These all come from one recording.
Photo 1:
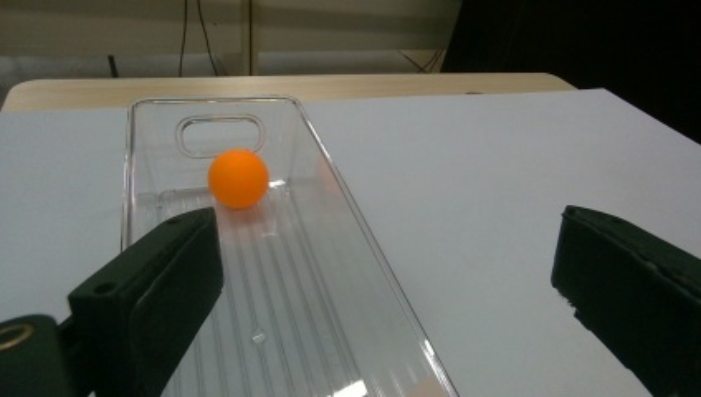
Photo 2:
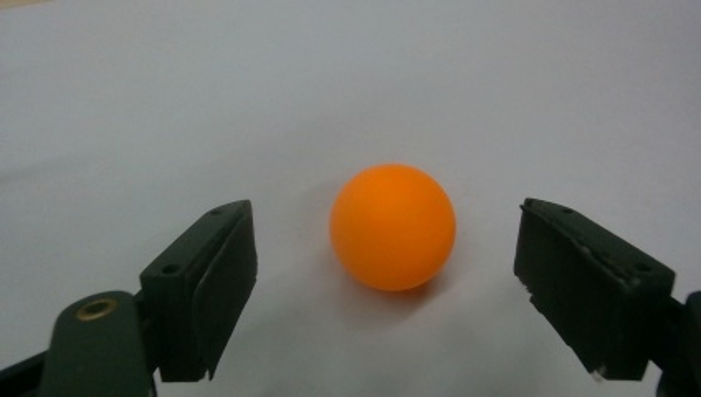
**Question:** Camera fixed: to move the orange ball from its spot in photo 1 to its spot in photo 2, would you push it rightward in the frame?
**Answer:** Yes.

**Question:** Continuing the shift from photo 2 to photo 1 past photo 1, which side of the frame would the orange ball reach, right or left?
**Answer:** Left.

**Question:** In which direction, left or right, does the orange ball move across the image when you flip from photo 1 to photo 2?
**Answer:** Right.

